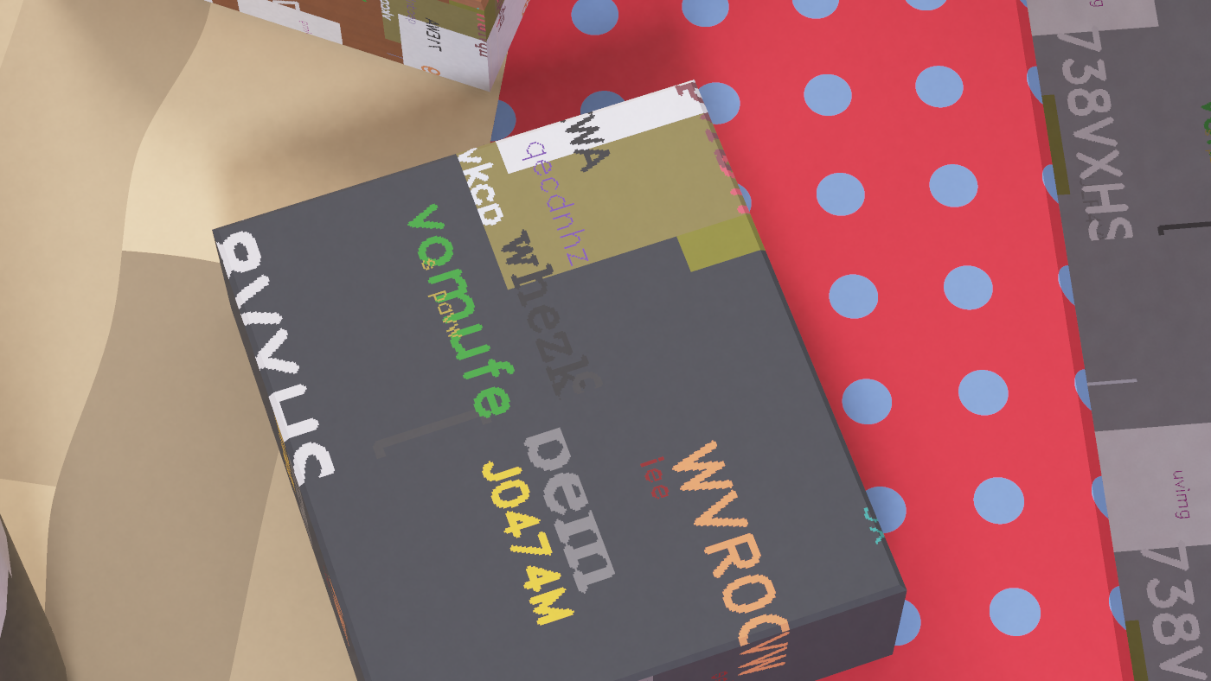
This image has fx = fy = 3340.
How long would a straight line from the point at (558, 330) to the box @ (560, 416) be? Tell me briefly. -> The box @ (560, 416) lies at a distance from the point at (558, 330) of about 13 millimetres.
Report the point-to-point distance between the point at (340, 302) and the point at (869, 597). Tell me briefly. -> The estimated distance from the point at (869, 597) to the point at (340, 302) is 83 millimetres.
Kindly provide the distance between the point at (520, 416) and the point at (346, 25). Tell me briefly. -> Going straight from the point at (520, 416) to the point at (346, 25) covers 80 millimetres.
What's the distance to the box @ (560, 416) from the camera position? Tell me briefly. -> The box @ (560, 416) lies at roughly 452 millimetres from the camera.
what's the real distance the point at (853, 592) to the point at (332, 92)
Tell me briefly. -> The point at (853, 592) and the point at (332, 92) sit about 120 millimetres from each other.
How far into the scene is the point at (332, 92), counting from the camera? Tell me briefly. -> The point at (332, 92) has a depth from the camera of 504 millimetres.
